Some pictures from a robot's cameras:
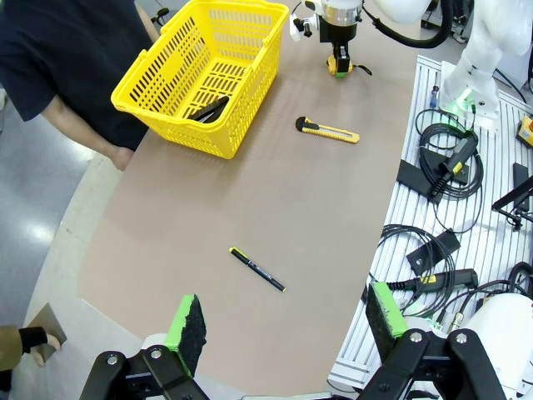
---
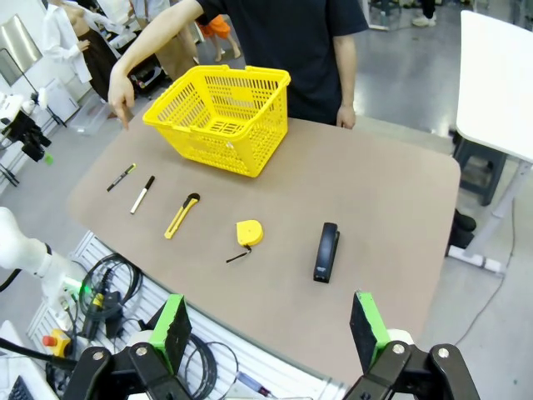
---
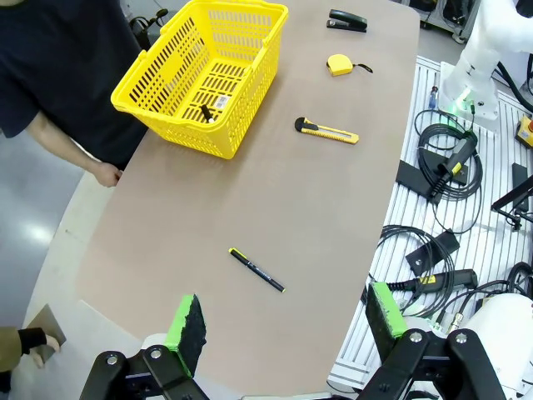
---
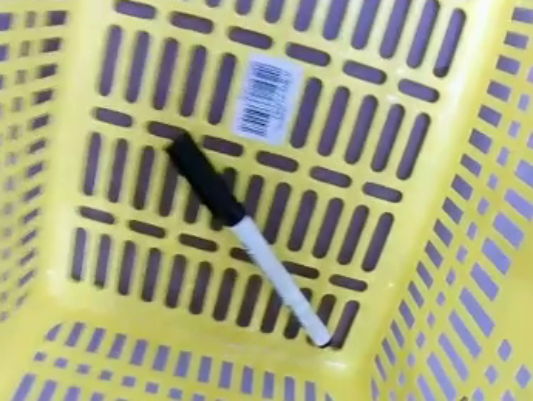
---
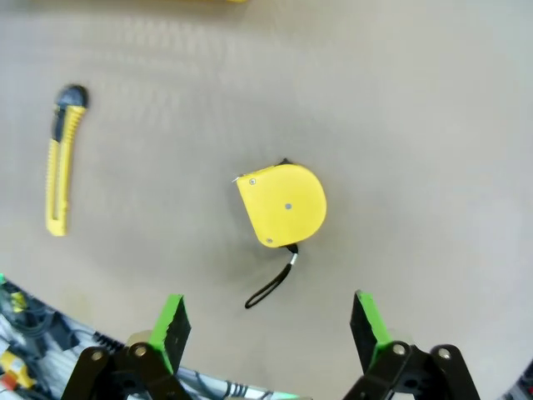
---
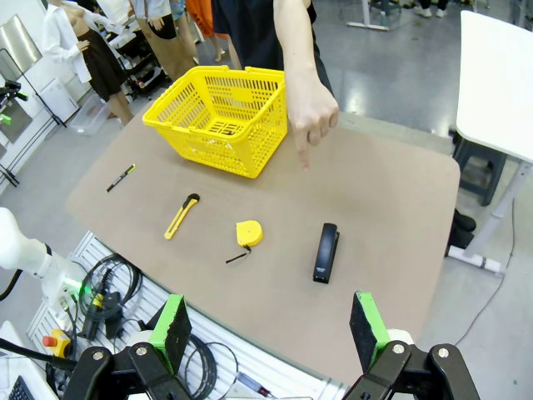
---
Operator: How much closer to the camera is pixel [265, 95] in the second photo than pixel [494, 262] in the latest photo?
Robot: 47.6 centimeters
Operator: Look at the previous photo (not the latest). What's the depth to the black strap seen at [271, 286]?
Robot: About 25.6 centimeters
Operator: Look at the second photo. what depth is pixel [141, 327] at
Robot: About 73.9 centimeters
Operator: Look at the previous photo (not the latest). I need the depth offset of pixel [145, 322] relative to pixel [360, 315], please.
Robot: About 15.2 centimeters
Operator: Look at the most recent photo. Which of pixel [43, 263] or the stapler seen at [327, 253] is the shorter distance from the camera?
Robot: The stapler seen at [327, 253]
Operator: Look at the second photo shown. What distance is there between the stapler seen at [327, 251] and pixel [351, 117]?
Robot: About 56.8 centimeters
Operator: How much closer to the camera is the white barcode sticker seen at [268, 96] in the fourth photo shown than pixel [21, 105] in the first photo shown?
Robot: 28.4 centimeters
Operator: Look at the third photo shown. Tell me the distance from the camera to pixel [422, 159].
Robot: About 74.5 centimeters
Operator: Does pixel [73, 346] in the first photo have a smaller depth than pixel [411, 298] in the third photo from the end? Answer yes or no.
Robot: No
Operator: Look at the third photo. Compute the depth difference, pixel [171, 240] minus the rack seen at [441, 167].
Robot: About -10.3 centimeters
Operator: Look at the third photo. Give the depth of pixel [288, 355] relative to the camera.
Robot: About 51.1 centimeters
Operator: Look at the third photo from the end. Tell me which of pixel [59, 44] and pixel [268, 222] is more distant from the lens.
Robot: Pixel [268, 222]
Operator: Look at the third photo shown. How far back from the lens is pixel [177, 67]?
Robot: About 64.6 centimeters
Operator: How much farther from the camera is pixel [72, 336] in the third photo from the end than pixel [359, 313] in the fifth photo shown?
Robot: 16.1 centimeters
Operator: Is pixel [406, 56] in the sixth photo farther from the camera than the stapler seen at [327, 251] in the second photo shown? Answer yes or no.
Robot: Yes
